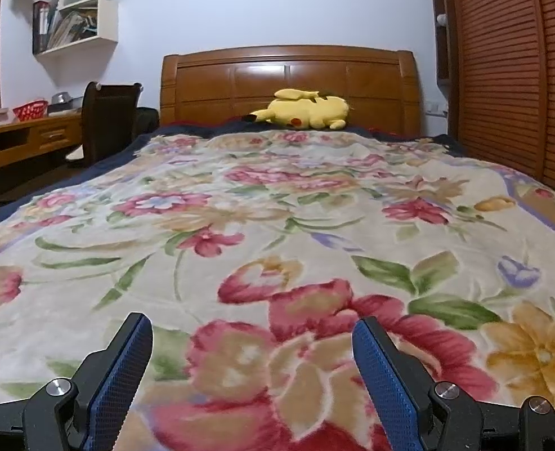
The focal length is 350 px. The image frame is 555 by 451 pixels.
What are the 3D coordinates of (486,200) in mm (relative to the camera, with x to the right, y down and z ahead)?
(439, -53, 630)

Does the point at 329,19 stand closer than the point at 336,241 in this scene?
No

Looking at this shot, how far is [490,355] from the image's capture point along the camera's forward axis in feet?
0.82

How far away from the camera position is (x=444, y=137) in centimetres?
151.4

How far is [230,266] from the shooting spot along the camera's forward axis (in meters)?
0.44

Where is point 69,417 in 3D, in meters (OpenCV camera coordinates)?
(-0.049, 0.046, 0.062)

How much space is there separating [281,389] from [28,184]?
1.62 meters

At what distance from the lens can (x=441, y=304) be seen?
336 mm

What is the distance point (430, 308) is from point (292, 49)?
1.82 meters

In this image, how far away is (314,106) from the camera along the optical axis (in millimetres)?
1625

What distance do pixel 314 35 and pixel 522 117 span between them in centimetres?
129.5

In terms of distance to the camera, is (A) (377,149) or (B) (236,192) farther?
(A) (377,149)

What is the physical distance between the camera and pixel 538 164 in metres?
0.85

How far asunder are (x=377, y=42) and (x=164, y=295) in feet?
6.42

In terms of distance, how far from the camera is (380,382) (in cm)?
8.9

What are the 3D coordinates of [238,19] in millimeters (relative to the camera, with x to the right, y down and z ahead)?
(-211, -1222, 1787)

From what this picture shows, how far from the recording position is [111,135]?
138.9 centimetres

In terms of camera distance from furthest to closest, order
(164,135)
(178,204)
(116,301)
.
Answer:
(164,135), (178,204), (116,301)

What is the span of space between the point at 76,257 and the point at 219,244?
0.22 m

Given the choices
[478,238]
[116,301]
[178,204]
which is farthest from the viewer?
[178,204]

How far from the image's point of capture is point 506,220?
0.54m

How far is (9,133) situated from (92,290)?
4.634 feet
